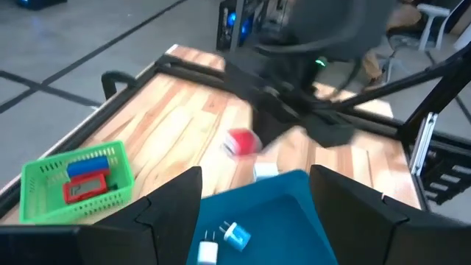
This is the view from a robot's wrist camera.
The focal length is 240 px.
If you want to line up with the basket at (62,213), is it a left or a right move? Left, no doubt.
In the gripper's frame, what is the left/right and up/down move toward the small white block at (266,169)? It's 4.8 centimetres right and 18.0 centimetres down in the gripper's frame.
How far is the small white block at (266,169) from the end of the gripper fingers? 38.9 centimetres in a straight line.
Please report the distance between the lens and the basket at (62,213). Estimated at 35.1 centimetres.
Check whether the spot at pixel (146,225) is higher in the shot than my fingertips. No.
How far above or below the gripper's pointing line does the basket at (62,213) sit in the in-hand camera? You need 17.4 centimetres down.
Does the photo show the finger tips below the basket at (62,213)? No.
